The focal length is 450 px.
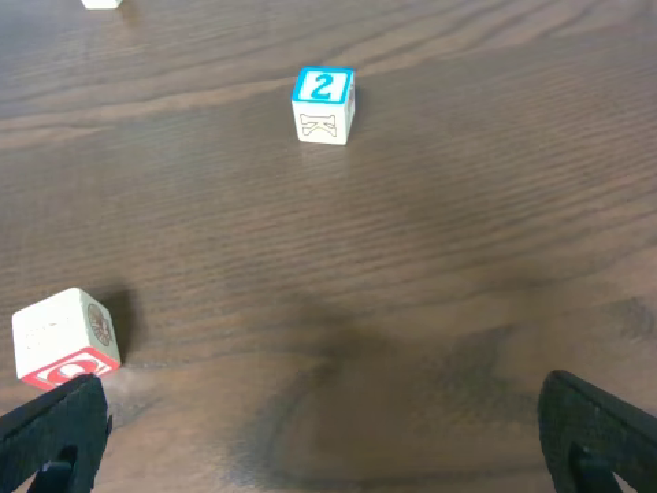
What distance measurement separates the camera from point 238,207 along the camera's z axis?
0.787 ft

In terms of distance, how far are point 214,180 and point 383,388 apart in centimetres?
14.7

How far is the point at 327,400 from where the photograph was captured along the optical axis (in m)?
0.184

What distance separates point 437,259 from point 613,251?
81 mm

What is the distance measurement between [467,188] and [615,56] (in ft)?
0.466

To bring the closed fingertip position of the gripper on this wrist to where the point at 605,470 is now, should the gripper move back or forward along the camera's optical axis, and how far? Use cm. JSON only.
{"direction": "back", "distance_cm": 2.2}

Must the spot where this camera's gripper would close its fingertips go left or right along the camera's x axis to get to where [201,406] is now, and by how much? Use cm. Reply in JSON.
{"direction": "left", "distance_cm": 5.1}

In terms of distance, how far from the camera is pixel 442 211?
0.228 meters

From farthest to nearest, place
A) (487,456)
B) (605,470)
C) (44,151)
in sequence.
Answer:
(44,151)
(487,456)
(605,470)

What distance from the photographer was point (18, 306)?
0.220 meters

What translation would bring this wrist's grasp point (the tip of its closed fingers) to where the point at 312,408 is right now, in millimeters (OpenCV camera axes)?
(-4, 33, 89)

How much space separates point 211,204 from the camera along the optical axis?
0.796 ft

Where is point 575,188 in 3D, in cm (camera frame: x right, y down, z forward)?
(12.6, -3.0, 22.8)

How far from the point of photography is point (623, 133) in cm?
24.4

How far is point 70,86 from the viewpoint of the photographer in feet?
1.013

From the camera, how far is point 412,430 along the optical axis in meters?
0.176

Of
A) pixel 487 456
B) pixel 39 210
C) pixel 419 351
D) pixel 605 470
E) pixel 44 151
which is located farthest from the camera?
pixel 44 151

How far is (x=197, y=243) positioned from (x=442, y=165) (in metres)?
0.138

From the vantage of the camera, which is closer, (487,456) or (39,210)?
(487,456)

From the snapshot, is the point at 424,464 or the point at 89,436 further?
the point at 424,464

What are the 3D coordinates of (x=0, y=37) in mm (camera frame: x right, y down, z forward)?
(-267, -170, 350)

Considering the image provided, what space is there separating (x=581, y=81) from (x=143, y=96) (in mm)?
278

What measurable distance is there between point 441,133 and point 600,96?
3.79 inches

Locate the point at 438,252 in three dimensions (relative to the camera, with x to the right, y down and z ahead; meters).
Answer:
(0.053, 0.003, 0.216)

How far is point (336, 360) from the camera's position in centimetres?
19.3

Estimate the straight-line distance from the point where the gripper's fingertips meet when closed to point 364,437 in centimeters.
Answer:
9.3
